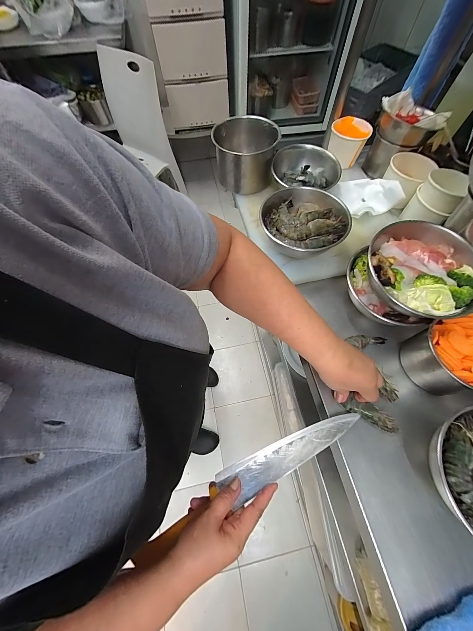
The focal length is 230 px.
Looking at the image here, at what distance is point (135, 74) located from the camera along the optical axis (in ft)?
3.56

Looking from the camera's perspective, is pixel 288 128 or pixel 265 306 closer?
pixel 265 306

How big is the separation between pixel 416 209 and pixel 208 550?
0.71 metres

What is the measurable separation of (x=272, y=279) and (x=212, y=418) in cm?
107.3

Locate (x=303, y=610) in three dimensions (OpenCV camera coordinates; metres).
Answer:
(0.260, 1.151, 0.894)

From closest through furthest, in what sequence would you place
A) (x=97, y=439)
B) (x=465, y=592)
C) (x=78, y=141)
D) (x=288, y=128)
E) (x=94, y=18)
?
1. (x=78, y=141)
2. (x=97, y=439)
3. (x=465, y=592)
4. (x=94, y=18)
5. (x=288, y=128)

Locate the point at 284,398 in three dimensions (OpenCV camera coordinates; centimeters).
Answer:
(18.6, 32.5, 89.6)

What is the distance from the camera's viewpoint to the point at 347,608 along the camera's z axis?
2.171 ft

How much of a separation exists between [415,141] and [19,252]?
2.639ft

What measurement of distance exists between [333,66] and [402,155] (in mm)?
1325

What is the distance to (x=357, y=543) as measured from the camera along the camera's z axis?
55.1 cm

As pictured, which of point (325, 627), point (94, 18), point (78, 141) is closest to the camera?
point (78, 141)

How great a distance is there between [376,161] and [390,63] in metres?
1.52

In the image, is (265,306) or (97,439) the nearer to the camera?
(97,439)

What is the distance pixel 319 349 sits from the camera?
0.30 m

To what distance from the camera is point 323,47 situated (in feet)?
4.11

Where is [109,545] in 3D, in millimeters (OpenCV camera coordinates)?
(-94, 170, 170)

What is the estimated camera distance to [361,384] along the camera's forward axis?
1.007 feet

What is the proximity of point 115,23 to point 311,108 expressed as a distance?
1.11 meters

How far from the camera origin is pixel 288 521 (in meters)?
0.98

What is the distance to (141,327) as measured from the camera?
17.4cm

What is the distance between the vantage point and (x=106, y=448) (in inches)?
6.32

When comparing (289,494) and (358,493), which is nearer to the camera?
(358,493)
